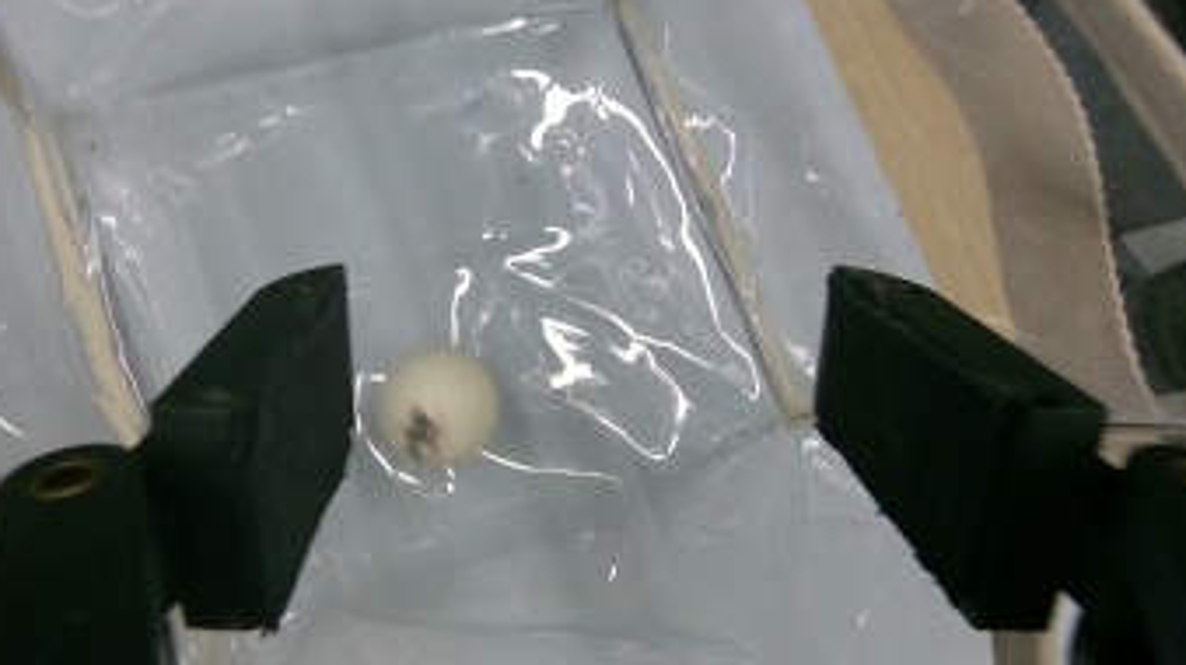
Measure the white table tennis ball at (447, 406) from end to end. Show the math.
Physical size: about 4.5 cm
Opposite edges: (379, 406), (498, 406)
Apparent size = 498 - 379 = 119 px
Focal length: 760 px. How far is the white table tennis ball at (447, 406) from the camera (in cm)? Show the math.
Depth = focal length * physical size / apparent size = 760 * 4.5 / 119 = 28.7 cm
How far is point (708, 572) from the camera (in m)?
0.29
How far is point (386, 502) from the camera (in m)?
0.27
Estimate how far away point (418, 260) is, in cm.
29.9
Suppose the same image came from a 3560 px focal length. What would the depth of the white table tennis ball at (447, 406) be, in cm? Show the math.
Depth = focal length * physical size / apparent size = 3560 * 4.5 / 119 = 134.6 cm
